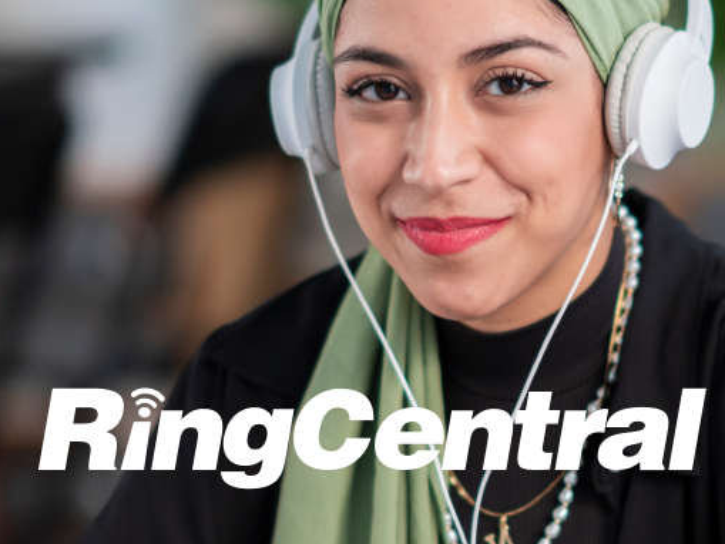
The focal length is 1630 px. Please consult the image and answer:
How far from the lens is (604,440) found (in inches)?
40.1

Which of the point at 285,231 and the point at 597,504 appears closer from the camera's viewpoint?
the point at 597,504

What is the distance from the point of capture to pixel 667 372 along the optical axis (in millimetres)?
1014

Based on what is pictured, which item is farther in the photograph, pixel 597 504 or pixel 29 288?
pixel 29 288

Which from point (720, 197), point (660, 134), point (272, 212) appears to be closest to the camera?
point (660, 134)

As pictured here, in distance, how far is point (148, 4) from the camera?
4294mm

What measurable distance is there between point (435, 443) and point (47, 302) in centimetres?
270

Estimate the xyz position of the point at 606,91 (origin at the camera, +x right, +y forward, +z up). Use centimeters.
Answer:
(14, 97, 11)

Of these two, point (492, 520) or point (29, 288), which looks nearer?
point (492, 520)

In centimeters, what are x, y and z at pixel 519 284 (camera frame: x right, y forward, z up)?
(9, 98, -1)

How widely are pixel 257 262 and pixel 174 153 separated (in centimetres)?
72

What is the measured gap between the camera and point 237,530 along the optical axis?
3.47ft

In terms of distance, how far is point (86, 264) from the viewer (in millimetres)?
3924

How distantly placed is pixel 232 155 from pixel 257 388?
1951mm

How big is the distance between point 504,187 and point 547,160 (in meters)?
0.03

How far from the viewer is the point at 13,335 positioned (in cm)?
280

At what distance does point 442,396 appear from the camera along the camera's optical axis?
106cm

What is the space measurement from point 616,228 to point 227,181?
2.32 metres

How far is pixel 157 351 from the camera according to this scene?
319 cm

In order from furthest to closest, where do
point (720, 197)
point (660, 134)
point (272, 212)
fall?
point (272, 212) → point (720, 197) → point (660, 134)

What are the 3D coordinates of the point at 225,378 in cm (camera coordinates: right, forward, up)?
(-9, 109, -7)

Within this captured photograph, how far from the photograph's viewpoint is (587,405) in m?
1.04

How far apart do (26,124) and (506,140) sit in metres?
1.53
